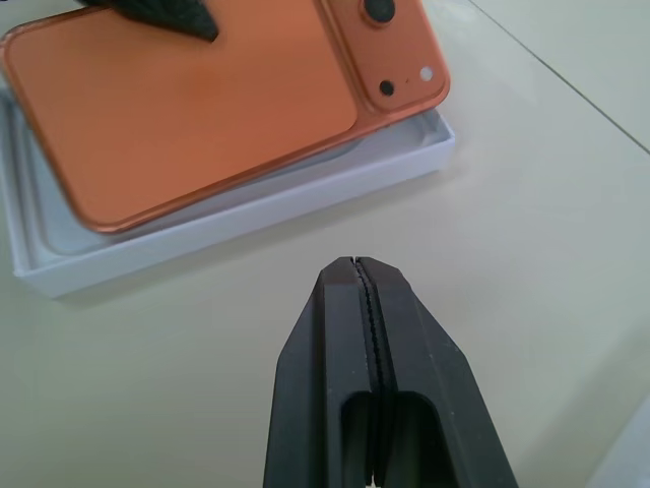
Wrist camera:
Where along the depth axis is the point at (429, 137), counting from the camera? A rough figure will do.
19 centimetres

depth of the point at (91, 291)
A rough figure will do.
16 centimetres

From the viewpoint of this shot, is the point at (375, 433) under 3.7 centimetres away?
no

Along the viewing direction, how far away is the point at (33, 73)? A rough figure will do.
14 centimetres

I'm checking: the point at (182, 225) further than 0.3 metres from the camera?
no

